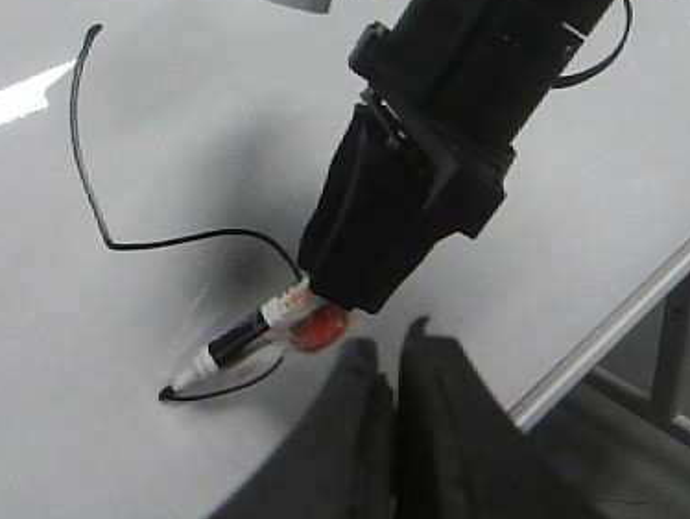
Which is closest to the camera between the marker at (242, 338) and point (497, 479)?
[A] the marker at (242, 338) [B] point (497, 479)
[B] point (497, 479)
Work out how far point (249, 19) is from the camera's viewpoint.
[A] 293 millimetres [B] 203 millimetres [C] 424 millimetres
[C] 424 millimetres
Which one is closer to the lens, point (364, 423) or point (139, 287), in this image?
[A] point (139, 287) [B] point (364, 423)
[B] point (364, 423)
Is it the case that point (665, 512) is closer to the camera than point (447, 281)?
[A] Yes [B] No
[B] No
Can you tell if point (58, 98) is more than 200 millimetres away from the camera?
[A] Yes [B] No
[A] Yes
